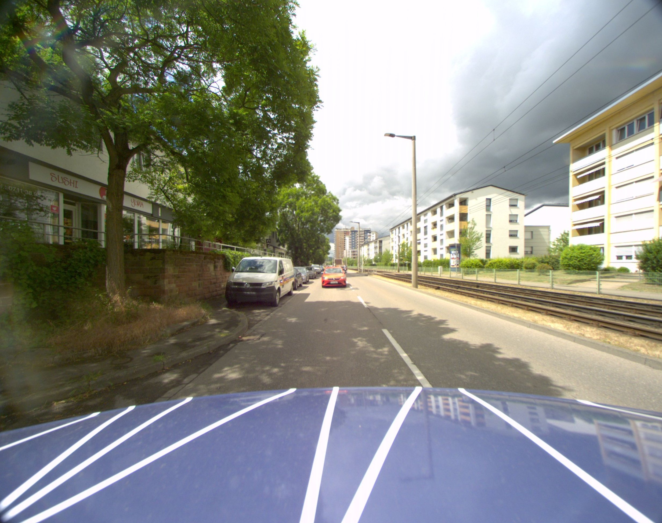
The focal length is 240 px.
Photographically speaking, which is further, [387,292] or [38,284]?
[387,292]

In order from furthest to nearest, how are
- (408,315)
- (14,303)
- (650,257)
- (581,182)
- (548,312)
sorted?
(581,182) → (650,257) → (548,312) → (408,315) → (14,303)

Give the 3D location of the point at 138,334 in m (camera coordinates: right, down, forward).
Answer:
(-3.49, 1.33, 4.53)

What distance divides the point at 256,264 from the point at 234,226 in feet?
10.9

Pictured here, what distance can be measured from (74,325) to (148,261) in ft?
9.39

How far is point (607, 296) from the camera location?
1111 cm

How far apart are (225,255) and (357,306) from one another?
20.3 feet

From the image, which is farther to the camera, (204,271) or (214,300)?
(214,300)

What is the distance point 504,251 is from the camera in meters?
41.4

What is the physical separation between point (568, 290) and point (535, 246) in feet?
124

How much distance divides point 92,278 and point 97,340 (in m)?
2.82

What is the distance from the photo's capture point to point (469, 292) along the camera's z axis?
580 inches

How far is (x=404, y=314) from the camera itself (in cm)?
795

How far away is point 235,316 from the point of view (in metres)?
7.60

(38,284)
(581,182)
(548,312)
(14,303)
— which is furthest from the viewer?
(581,182)

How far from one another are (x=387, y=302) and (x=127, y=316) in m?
8.57

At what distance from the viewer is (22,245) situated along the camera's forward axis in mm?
3828

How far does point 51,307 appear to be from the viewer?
502 cm

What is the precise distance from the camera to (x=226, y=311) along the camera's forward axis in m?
9.02

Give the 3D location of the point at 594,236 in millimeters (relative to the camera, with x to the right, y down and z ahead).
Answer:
(25341, -2365, 22850)

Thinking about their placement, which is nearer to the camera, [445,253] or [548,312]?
[548,312]

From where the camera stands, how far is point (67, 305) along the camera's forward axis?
17.3ft

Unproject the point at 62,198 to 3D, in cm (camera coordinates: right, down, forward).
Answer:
(-896, -210, 845)
